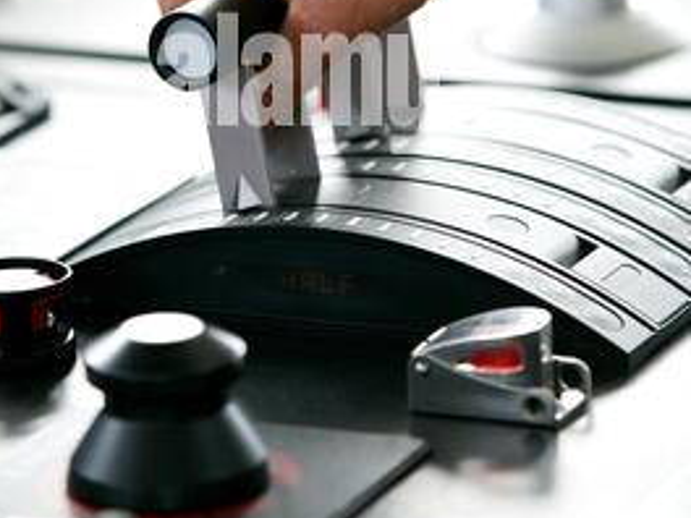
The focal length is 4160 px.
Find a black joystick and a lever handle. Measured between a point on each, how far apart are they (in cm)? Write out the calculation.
Black joystick: at (168, 422), depth ~ 130.5 cm
Lever handle: at (208, 27), depth ~ 149.0 cm
Difference in the image plane ~ 12.8 cm
Depth difference = 149.0 - 130.5 = 18.5 cm
Straight-line distance = sqrt(difference in the image plane**2 + depth difference**2) = sqrt(12.8**2 + 18.5**2) = 22.5 cm
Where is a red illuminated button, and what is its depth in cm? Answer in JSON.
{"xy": [11, 317], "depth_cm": 144.7}
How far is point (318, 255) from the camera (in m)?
1.468
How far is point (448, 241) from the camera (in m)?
1.448
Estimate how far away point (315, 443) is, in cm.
136.5
